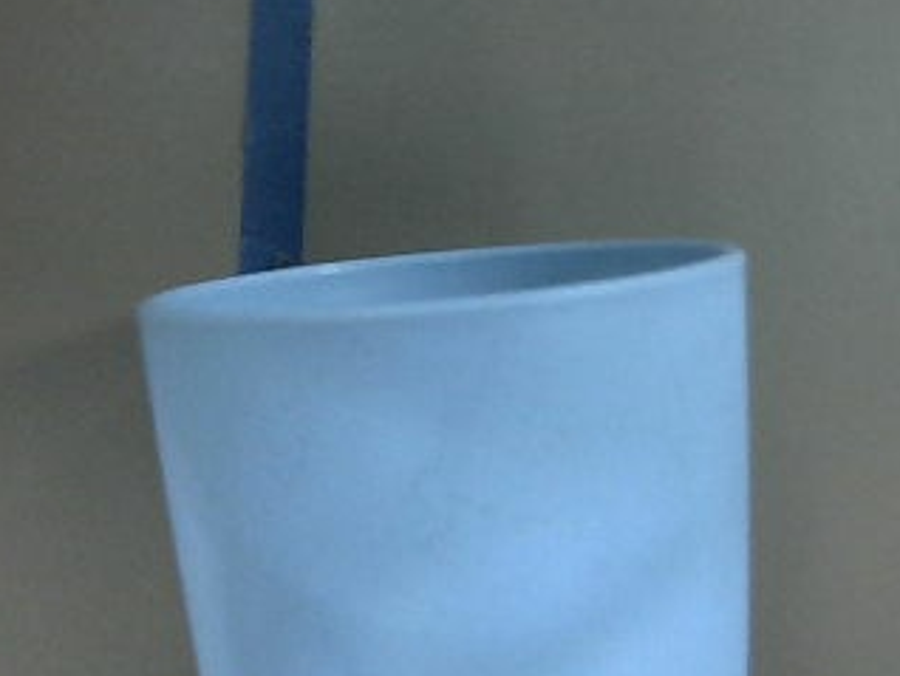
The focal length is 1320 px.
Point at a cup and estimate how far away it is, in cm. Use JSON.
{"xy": [454, 473], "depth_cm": 14.5}
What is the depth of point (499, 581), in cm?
14.7
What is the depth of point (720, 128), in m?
0.220
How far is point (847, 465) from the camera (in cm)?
22.2
